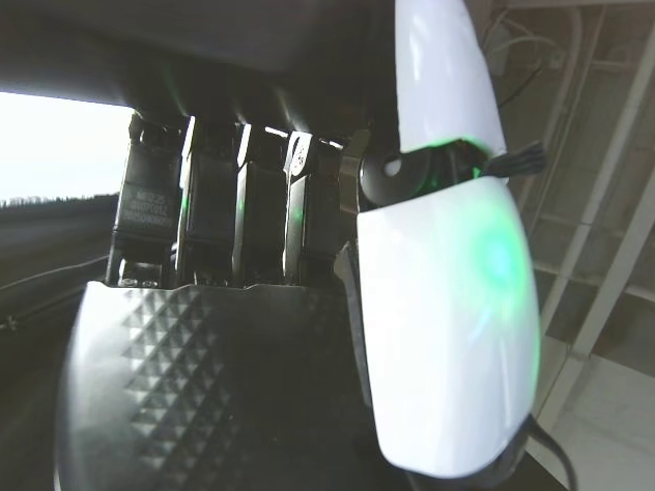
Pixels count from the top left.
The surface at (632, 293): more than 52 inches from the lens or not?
Yes.
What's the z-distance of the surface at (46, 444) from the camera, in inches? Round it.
16
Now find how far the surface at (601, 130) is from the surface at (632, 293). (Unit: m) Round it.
0.99
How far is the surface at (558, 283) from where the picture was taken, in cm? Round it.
192
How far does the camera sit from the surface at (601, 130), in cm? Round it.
187
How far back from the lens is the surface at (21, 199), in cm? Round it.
36
